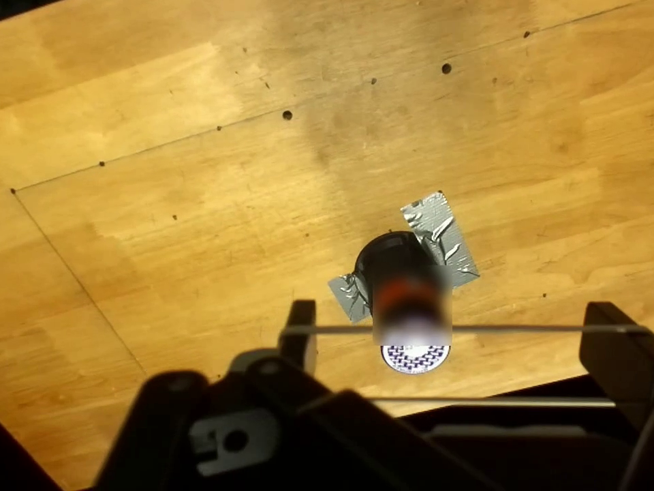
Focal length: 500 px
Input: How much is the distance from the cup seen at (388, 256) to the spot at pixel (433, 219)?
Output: 2.6 in
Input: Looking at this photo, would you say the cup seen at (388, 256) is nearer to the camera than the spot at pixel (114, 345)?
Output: yep
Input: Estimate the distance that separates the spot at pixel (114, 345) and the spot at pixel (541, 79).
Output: 23.3 in
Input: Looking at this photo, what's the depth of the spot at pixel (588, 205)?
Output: 21.2 in
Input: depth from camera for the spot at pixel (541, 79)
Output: 18.6 in
